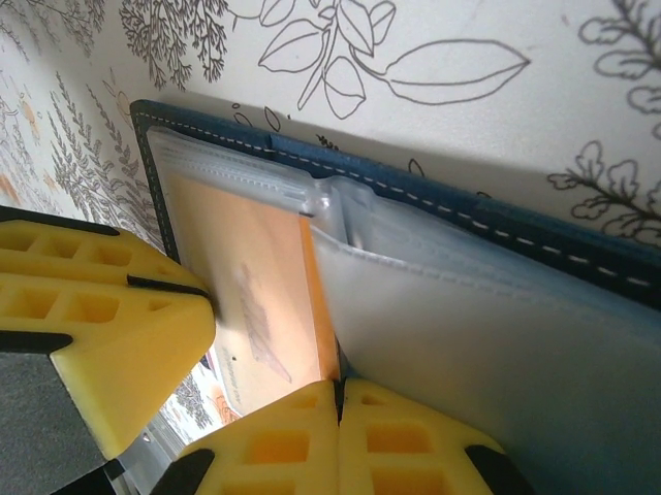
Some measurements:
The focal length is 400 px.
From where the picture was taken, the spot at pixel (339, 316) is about 79 millimetres away.
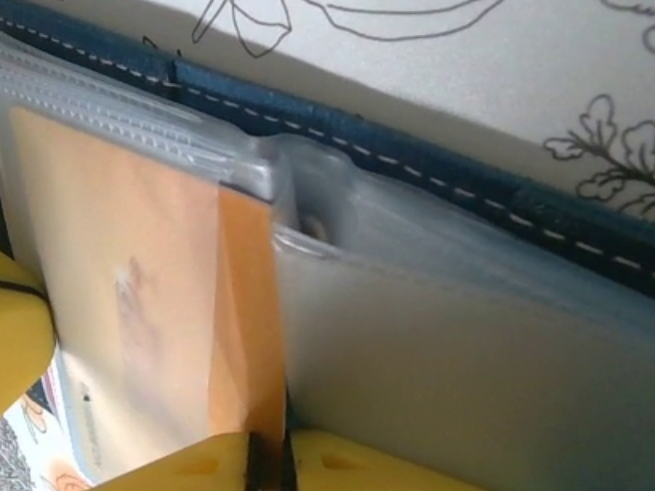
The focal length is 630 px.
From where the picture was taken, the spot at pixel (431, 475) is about 76 millimetres away.
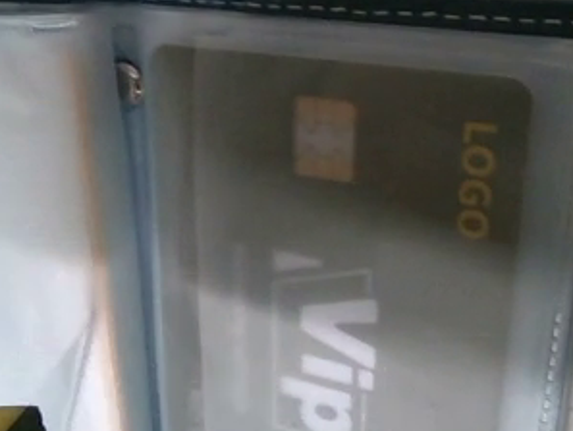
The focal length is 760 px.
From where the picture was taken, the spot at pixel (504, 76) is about 88 millimetres away.
